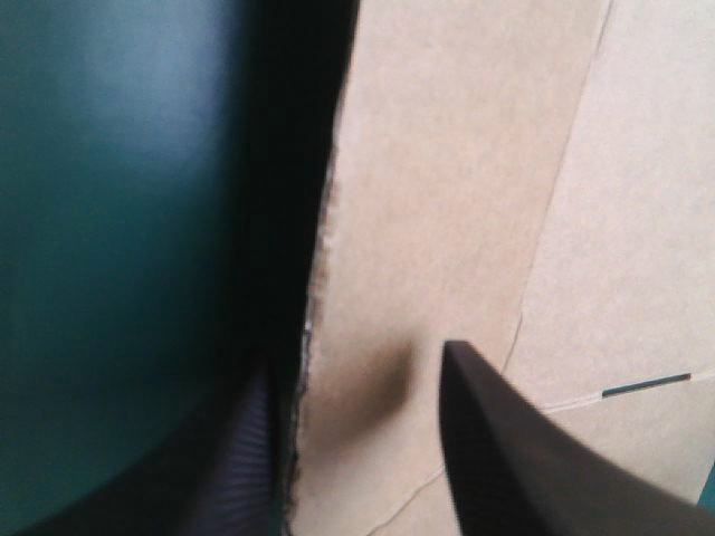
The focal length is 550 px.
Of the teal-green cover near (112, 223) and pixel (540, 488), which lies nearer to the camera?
Pixel (540, 488) is nearer the lens.
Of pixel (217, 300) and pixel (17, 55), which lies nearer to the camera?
Pixel (17, 55) is nearer the lens.
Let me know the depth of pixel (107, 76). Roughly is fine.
Roughly 4 inches.
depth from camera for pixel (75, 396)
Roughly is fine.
Close to 5 inches.
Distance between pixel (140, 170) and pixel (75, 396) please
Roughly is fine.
I'd say 2 inches.
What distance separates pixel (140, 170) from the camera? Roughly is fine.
4 inches.
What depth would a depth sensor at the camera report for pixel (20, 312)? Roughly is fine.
Roughly 4 inches from the viewpoint.
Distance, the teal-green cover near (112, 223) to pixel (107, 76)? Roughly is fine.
approx 1 inch
